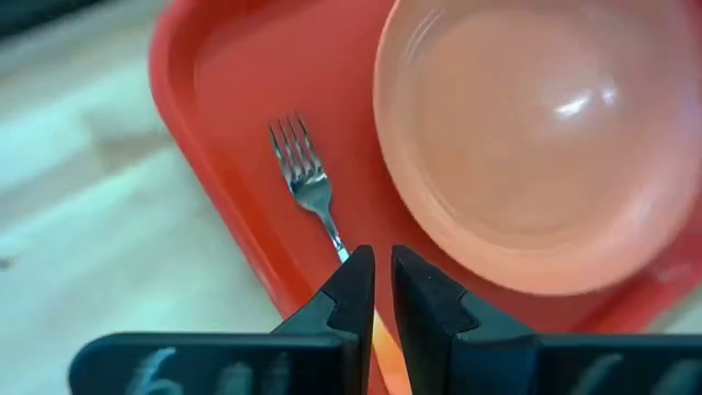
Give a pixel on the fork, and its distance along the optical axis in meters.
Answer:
(298,165), 0.236 meters

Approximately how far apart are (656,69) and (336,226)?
271mm

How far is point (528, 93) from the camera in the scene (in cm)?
26.7

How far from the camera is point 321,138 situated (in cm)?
24.2

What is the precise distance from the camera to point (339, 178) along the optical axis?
0.797 feet

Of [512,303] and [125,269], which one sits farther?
[512,303]

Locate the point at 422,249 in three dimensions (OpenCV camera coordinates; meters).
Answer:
(0.049, 0.035, 0.252)

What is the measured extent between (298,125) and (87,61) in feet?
0.44

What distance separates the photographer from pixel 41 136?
0.689ft

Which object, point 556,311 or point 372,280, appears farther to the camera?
point 556,311

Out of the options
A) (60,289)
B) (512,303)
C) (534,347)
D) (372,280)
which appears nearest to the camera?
(534,347)

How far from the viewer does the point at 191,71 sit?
224mm

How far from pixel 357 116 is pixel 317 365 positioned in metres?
0.22

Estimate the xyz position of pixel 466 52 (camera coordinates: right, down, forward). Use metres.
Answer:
(0.083, -0.108, 0.258)

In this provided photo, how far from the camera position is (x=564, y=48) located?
27.3 cm

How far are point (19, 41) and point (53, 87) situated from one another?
31 millimetres

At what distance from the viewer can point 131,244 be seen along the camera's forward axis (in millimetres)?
217

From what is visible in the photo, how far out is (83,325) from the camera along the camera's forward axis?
21.1 cm
